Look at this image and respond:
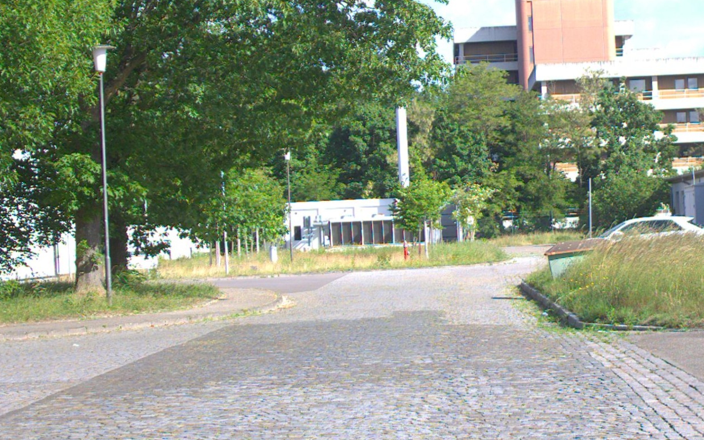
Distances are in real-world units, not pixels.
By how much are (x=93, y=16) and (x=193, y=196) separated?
16.0 m

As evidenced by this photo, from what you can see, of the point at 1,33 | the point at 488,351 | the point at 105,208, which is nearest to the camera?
the point at 488,351

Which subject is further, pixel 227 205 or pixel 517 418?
pixel 227 205

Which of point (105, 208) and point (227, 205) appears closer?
point (105, 208)

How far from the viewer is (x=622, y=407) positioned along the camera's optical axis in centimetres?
1620

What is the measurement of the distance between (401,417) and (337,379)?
15.0 ft

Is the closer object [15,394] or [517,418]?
[517,418]

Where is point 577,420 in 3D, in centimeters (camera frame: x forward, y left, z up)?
(1516, -177, -156)

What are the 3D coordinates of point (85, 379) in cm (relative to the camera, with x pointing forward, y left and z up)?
(2160, 294, -175)

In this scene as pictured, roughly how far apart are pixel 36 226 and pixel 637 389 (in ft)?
99.1

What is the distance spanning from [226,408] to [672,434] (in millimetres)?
4295

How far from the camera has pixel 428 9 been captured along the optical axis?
41.5 meters

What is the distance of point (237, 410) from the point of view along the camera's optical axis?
1681 centimetres

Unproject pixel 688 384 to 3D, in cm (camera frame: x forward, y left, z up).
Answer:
(1841, -320, -155)

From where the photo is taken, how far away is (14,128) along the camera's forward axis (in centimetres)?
3201

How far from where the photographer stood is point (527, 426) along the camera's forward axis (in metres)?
14.8

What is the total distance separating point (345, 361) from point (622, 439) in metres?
9.21

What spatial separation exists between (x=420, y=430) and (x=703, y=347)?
369 inches

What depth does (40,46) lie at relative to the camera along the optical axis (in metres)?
33.4

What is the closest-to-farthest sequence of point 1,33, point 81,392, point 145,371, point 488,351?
point 81,392 → point 145,371 → point 488,351 → point 1,33

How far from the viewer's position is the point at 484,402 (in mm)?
17017

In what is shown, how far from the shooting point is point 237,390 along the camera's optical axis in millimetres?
19249

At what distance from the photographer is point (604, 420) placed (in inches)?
596
